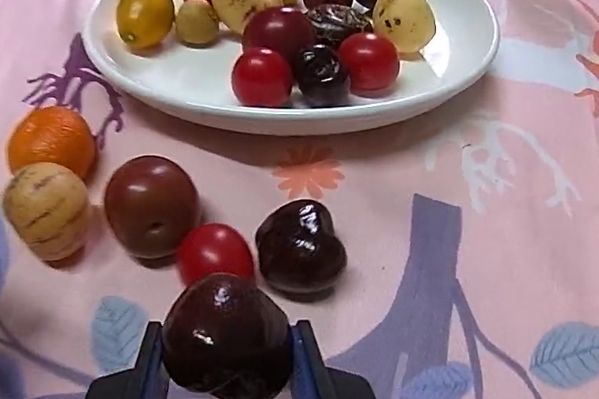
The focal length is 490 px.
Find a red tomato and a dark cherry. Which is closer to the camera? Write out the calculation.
Red tomato: at (209, 248), depth: about 17.4 cm
Dark cherry: at (227, 337), depth: about 10.2 cm
Depths: 10.2 < 17.4
Closer: dark cherry
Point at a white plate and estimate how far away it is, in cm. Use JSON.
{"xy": [467, 20], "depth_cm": 26.2}
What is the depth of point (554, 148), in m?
0.211
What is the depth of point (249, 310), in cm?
10.8
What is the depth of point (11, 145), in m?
0.219
